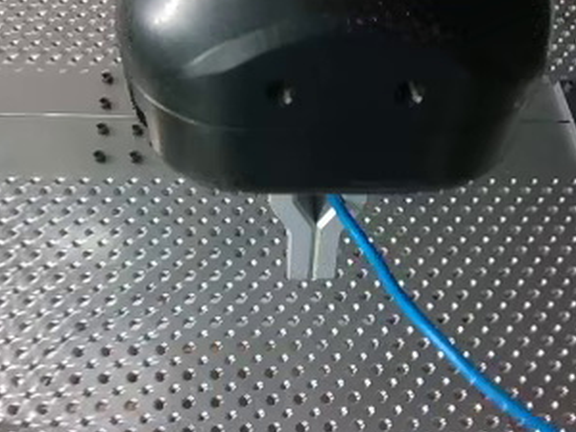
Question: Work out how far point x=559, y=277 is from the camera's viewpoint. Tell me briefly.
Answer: Estimated at 49.4 cm.

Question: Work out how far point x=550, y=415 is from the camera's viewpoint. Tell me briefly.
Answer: Estimated at 43.5 cm.

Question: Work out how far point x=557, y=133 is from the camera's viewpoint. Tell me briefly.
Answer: Estimated at 57.3 cm.

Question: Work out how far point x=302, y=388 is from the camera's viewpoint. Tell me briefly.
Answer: Estimated at 42.5 cm.

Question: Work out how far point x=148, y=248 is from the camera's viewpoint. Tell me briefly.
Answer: Estimated at 46.8 cm.

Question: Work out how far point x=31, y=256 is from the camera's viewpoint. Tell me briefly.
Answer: Estimated at 45.5 cm.

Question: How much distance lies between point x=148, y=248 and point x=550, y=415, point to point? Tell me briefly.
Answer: About 33.1 cm.

